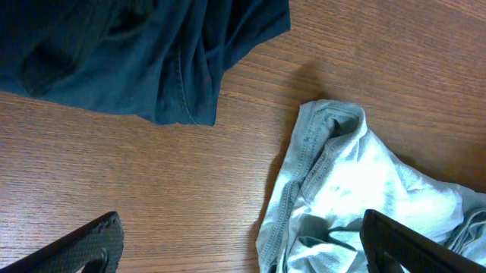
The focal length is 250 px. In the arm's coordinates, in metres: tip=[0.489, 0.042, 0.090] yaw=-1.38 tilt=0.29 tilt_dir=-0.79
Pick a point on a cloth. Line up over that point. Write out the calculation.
Cloth: at (343, 177)
Going straight down, the gripper lands at: (211, 144)
Offset right in the picture ≈ 0.096 m
Offset up in the picture ≈ -0.024 m
Picture right, in the arm's axes = (cos(yaw), sin(yaw)) = (cos(-1.38), sin(-1.38)) = (0.190, -0.982)
Picture up, in the arm's axes = (-sin(yaw), cos(yaw)) = (0.982, 0.190)
Move = offset right × picture right + offset up × picture up = 0.096 × (0.190, -0.982) + (-0.024) × (0.982, 0.190) = (-0.005, -0.099) m
Goal = tip + move = (0.489, 0.042) + (-0.005, -0.099) = (0.484, -0.057) m
Length of the move = √((-0.005)² + (-0.099)²) = 0.099 m
Lined up already (within 0.02 m)? 0.099 ≥ 0.02, so no
